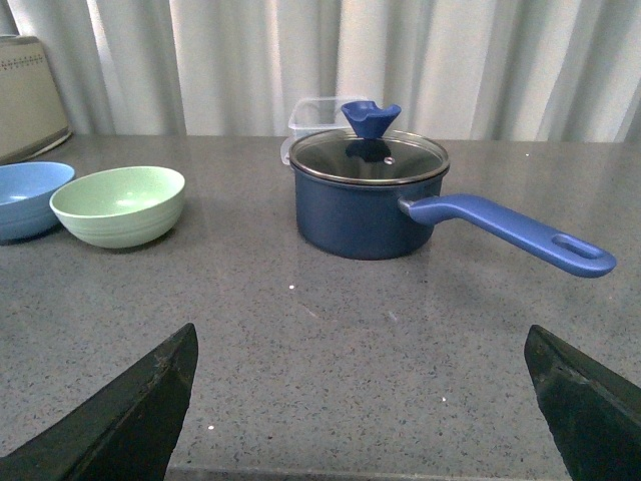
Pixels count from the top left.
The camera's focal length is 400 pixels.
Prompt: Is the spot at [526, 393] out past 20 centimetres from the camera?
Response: Yes

